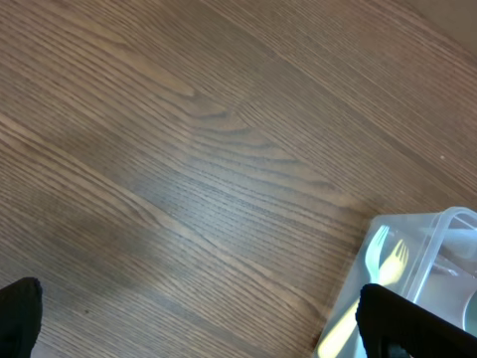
The container near column 462, row 248 lies to the gripper's right.
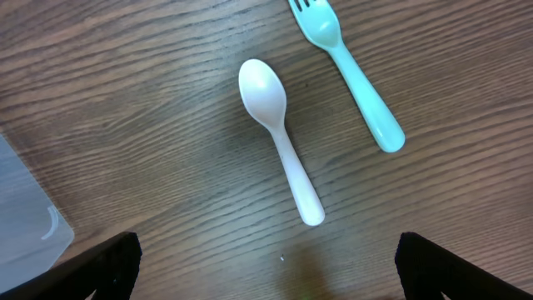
The teal fork lies to the gripper's right.
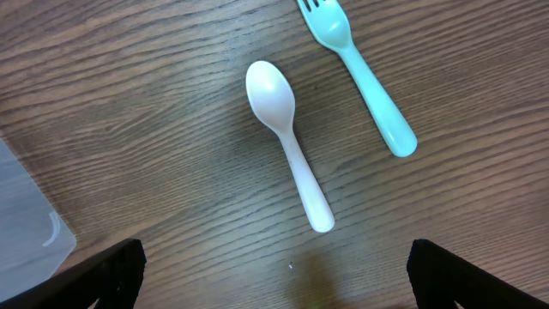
The teal fork lies to the gripper's right.
